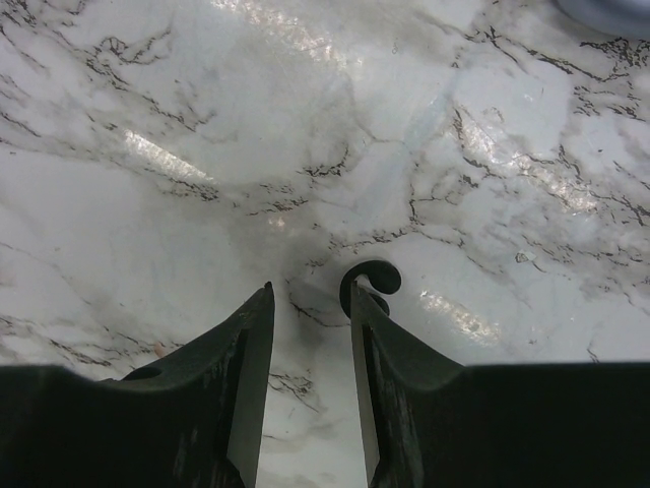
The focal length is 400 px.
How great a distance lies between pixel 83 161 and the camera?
0.526 ft

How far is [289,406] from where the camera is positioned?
0.186 metres

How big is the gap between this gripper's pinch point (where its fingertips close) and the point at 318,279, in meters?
0.018

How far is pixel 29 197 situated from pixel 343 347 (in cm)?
14.8

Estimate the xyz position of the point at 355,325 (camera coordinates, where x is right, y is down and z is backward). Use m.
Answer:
(0.010, 0.027, -0.138)

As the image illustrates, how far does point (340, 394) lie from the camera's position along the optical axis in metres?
0.181

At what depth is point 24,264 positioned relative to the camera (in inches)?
6.96

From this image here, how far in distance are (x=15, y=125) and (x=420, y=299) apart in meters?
0.178

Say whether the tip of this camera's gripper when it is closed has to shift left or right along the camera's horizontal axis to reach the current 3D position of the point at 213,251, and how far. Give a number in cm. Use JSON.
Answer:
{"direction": "left", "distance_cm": 4.2}

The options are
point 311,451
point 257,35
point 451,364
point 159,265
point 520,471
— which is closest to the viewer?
point 520,471

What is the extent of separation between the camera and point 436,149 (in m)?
0.147

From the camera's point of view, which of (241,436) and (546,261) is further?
(546,261)

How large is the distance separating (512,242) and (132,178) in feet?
0.502

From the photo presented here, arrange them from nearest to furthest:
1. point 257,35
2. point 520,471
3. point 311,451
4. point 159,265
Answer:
point 520,471 < point 257,35 < point 159,265 < point 311,451

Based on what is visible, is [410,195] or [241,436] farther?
[410,195]

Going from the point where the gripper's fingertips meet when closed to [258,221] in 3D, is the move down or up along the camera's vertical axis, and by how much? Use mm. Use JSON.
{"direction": "up", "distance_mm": 30}

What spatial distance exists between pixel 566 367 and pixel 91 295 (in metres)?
0.192

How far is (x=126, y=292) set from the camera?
176 mm

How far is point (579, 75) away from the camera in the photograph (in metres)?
0.135

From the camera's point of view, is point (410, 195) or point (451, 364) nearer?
point (451, 364)

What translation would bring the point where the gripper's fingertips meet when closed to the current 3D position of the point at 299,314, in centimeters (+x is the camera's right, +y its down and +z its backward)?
(-0.6, 1.0, -2.2)

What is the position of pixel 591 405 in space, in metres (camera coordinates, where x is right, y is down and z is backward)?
(0.022, 0.013, -0.032)

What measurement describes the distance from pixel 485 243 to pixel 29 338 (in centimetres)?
21.2

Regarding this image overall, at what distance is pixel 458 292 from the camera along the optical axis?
16.2cm

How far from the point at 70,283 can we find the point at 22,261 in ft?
0.076

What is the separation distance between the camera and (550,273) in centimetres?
15.6

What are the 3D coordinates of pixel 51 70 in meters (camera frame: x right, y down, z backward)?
(-0.106, -0.067, -0.151)
